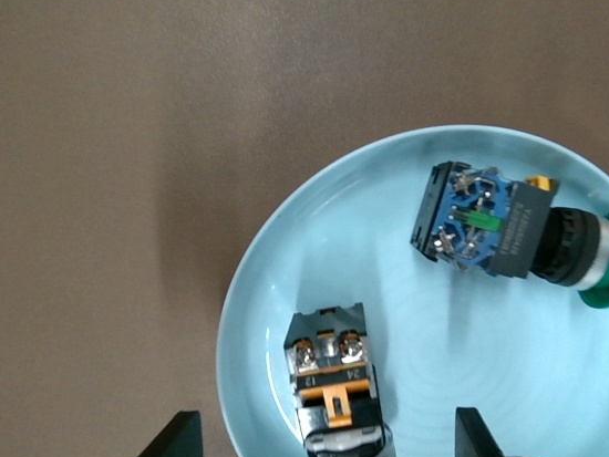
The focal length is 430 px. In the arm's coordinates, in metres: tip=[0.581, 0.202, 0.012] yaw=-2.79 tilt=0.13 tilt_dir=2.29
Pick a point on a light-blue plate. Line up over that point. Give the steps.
Light-blue plate: pixel (569, 381)
Going straight down, the gripper lands at: (330, 418)
Offset right in the picture ≈ 0.108 m
Offset up in the picture ≈ -0.002 m
Picture right, in the arm's axes = (cos(yaw), sin(yaw)) = (cos(-2.79), sin(-2.79)) = (-0.939, -0.344)
Picture up, in the arm's axes = (-sin(yaw), cos(yaw)) = (0.344, -0.939)
Move = offset right · picture right + offset up · picture up = 0.108 · (-0.939, -0.344) + (-0.002) · (0.344, -0.939) = (-0.102, -0.035) m
New position = tip + move = (0.581, 0.202) + (-0.102, -0.035) = (0.479, 0.167) m
Length of the move = √((-0.102)² + (-0.035)²) = 0.108 m
Lined up to begin with (within 0.02 m)? 0.108 ≥ 0.02, so no
